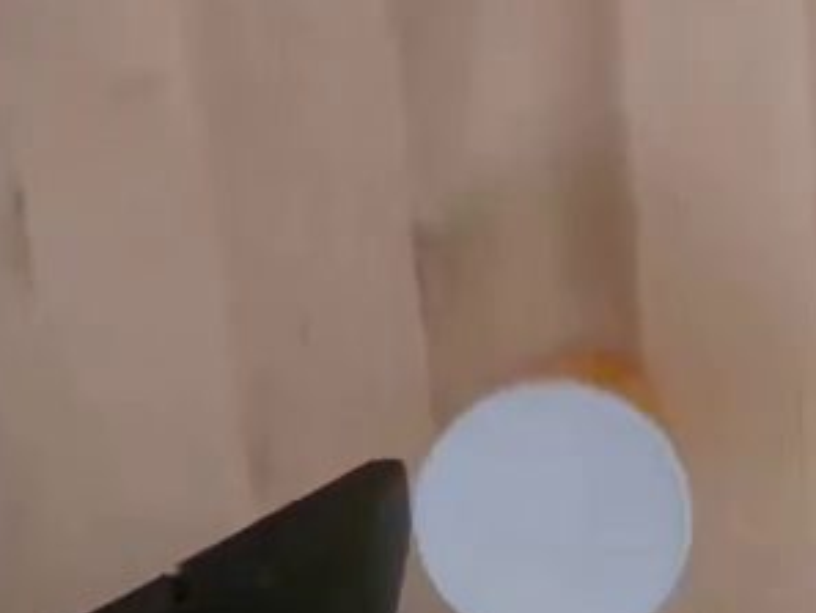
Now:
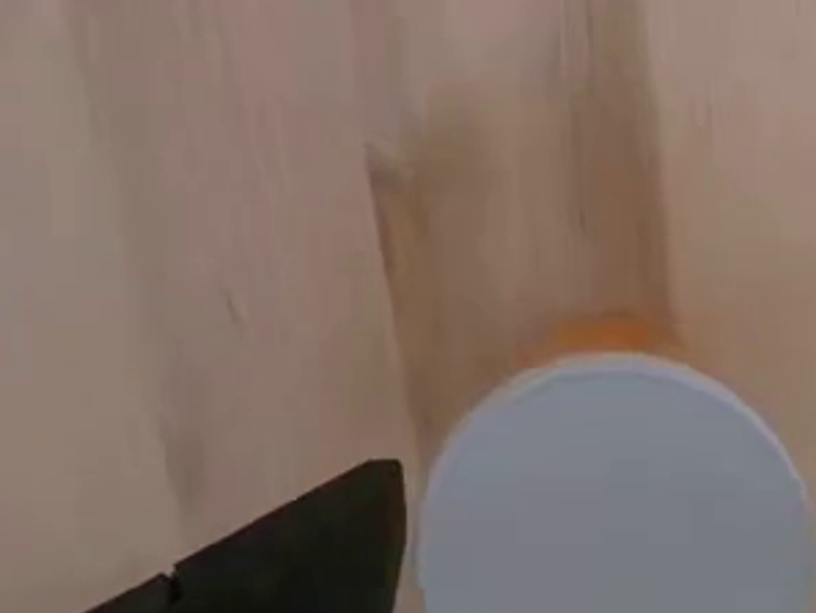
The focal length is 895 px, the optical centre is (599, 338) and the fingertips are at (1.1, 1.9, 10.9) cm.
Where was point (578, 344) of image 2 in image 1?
[546, 374]
